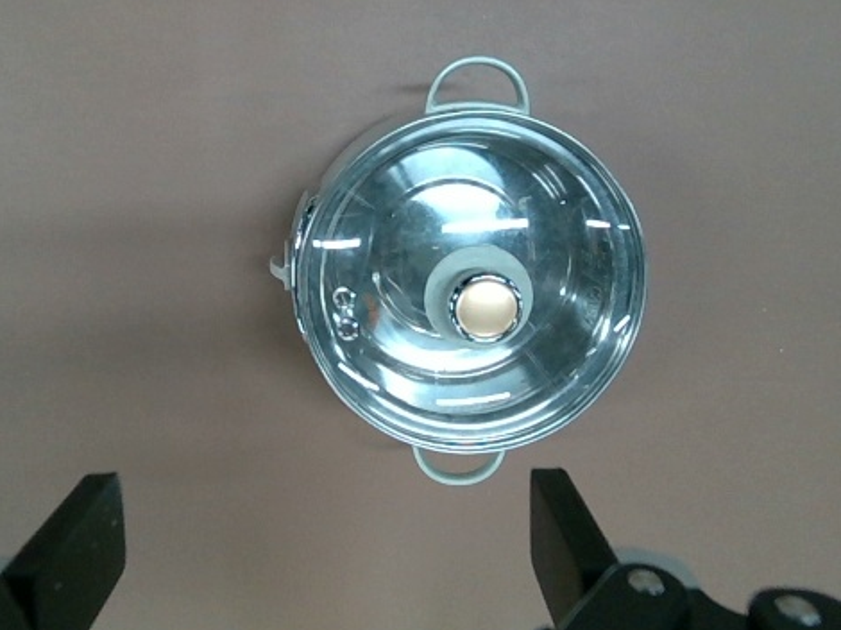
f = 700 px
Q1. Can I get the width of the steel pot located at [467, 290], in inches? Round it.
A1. 10

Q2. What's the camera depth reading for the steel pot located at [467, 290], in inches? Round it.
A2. 16

